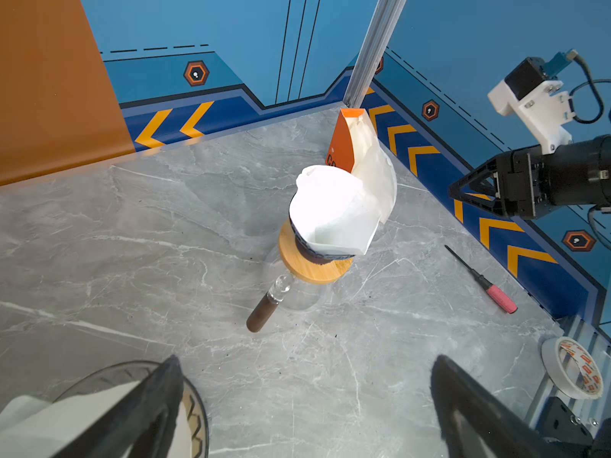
Between point [7, 174] and point [123, 443], what's the distance in centimetres? Digits only.
56.4

farther from camera: point [123, 443] or point [455, 127]?
point [455, 127]

which one closer to camera, point [362, 83] or point [98, 276]?
point [98, 276]

Give the depth of point [7, 174] relative to the camera. [centimetres] Digits only.
40.9

What depth would a depth sensor at the camera report for point [420, 381] in centimetres? Digits only.
39.5

For the log: distance between point [362, 83] and point [420, 381] in centimetres? Digits only.
69.4

